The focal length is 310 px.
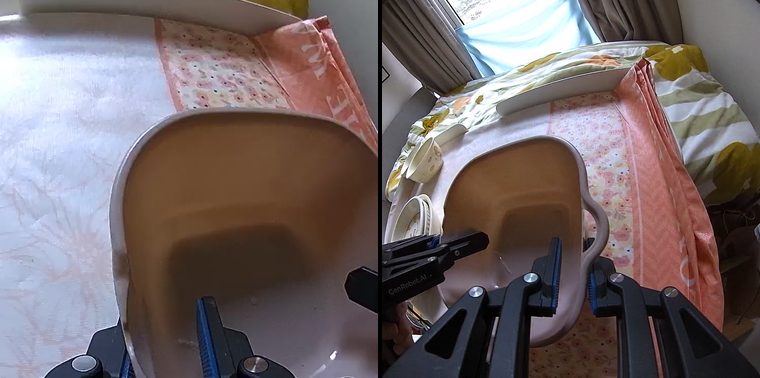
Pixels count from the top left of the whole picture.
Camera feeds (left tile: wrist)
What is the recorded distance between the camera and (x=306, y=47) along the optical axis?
266 millimetres

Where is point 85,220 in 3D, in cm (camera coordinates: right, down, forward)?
(-5.5, 1.6, 16.1)

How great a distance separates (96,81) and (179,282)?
0.495ft

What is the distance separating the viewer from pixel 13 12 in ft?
0.68

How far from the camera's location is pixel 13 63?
0.19 meters

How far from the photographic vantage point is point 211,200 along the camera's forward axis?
0.16 meters

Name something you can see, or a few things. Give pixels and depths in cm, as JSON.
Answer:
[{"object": "large pink plastic basin", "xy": [262, 200], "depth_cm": 17.5}]

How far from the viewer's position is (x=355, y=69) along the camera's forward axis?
0.78 meters

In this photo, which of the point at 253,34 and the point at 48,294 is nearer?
the point at 48,294

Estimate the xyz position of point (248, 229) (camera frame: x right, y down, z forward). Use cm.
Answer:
(3.4, 2.2, 17.6)

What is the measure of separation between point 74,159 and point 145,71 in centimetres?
9.9

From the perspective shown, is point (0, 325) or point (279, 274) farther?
point (279, 274)

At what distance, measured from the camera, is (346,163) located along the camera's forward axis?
0.16 m

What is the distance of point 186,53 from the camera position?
25.9 centimetres

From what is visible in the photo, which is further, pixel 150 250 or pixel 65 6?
pixel 65 6

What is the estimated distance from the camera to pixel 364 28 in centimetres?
72.7

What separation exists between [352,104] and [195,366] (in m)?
0.23

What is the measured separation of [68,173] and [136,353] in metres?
0.12
